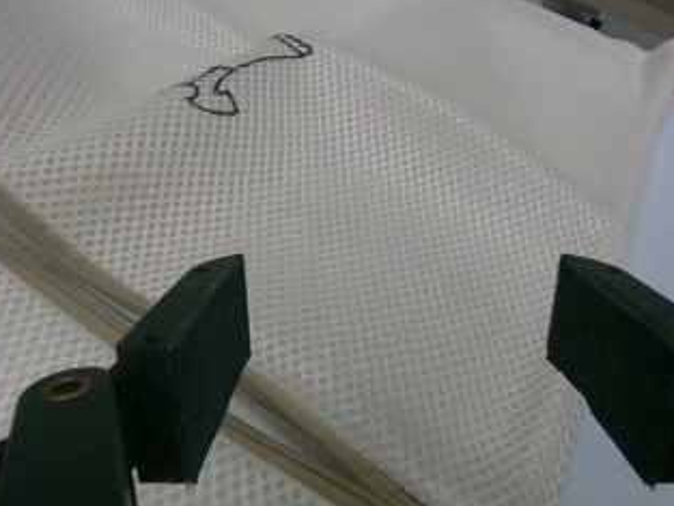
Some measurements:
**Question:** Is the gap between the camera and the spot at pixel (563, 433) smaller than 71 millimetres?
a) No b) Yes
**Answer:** a

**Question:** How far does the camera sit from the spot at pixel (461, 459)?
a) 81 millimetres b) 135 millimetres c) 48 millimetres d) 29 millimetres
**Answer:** b

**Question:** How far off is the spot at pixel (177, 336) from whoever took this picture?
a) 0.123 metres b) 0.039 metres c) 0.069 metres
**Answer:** c

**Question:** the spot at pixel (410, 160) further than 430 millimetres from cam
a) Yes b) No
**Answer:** b

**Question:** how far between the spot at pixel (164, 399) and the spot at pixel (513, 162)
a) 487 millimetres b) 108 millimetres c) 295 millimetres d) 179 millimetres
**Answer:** d

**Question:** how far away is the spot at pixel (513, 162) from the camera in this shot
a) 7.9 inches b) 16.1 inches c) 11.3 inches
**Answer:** a

